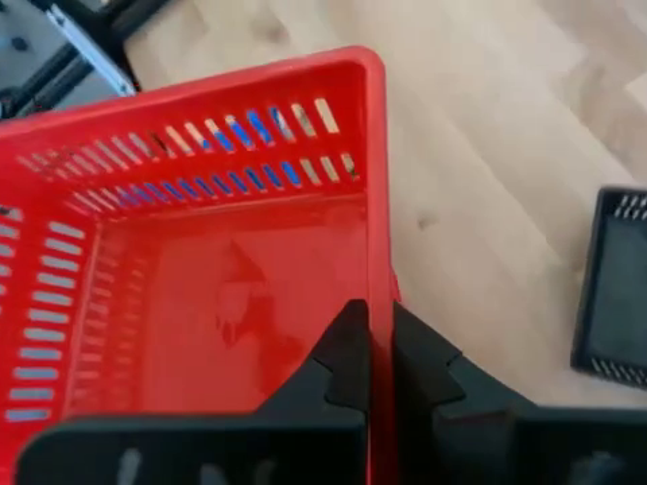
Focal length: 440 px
Measured from the camera, the red basket at x=171, y=243 is 0.198 m away.
The distance from the camera to the spot at x=78, y=58 is 0.763 m.
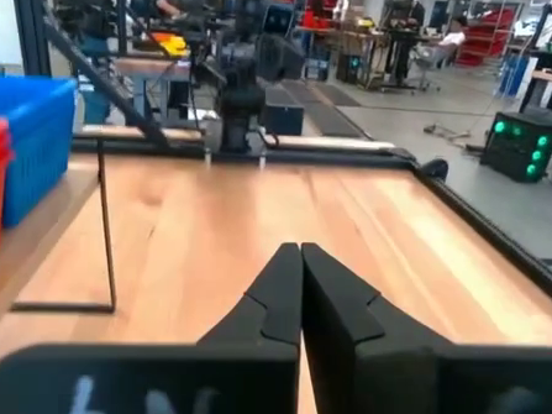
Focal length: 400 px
Measured from the camera, the spot at x=403, y=48 is 5.432 m away.
The distance from the camera to the spot at x=426, y=132 is 4.468 m.
